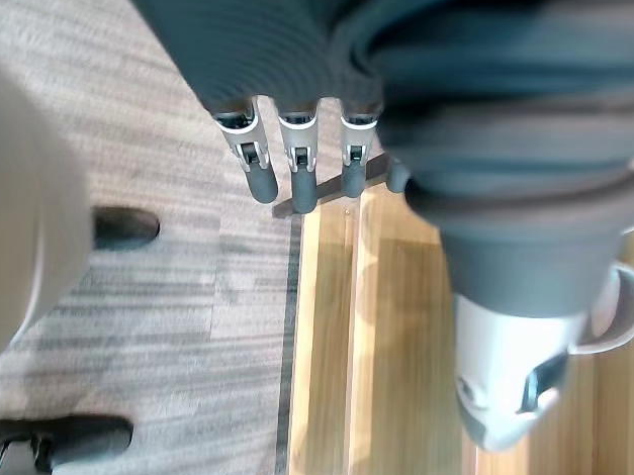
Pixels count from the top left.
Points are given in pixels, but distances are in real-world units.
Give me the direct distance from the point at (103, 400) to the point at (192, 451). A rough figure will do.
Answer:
7 in
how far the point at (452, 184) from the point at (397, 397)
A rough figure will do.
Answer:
14 in
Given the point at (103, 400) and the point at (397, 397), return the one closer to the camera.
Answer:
the point at (397, 397)
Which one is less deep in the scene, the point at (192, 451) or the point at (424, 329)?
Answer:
the point at (424, 329)
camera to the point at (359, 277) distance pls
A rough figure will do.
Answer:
14 in
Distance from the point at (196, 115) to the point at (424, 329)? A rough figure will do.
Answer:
20 in
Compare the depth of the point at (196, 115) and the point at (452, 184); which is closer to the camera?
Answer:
the point at (452, 184)
